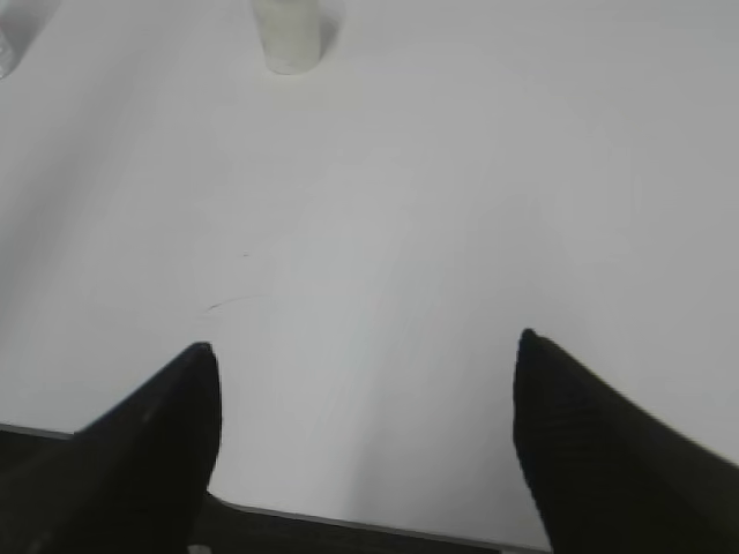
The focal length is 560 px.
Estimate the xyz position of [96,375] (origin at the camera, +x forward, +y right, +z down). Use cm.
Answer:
(36.3, -17.5, 7.6)

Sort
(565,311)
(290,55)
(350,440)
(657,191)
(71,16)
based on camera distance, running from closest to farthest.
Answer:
1. (350,440)
2. (565,311)
3. (657,191)
4. (290,55)
5. (71,16)

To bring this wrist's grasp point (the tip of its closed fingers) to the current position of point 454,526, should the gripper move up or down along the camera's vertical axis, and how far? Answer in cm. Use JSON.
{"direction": "down", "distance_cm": 12.1}

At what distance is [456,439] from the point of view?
335 millimetres

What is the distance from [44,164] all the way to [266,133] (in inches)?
7.20

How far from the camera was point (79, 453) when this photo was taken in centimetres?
7.8

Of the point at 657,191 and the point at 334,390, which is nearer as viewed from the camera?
the point at 334,390

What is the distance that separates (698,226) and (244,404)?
0.344 m

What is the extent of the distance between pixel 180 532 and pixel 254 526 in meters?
0.239

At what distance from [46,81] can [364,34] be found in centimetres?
30.4

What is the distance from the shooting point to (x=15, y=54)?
21.67 inches

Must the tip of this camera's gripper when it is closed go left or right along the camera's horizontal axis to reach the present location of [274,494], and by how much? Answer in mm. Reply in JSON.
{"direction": "left", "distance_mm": 54}

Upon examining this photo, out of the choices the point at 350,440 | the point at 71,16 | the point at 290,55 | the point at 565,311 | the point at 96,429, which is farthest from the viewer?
the point at 71,16

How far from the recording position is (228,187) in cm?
45.3

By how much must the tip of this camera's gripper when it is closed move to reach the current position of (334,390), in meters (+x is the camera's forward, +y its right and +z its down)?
(0.232, -0.022, 0.059)

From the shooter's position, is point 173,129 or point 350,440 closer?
point 350,440

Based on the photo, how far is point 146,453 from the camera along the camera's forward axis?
0.083 metres

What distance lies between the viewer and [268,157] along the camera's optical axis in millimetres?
471

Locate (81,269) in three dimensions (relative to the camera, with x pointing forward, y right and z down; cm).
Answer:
(41.1, -20.9, 1.0)

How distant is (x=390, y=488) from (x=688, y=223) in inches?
11.40

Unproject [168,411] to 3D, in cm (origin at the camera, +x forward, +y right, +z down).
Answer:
(9.1, -3.3, 2.5)

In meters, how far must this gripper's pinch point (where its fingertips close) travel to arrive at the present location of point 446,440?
0.234

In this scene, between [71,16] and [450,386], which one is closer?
[450,386]

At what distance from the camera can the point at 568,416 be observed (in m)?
0.094

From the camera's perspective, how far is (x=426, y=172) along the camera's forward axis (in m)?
0.457

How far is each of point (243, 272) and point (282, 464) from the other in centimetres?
13.9

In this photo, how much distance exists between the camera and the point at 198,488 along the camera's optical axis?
0.346 ft
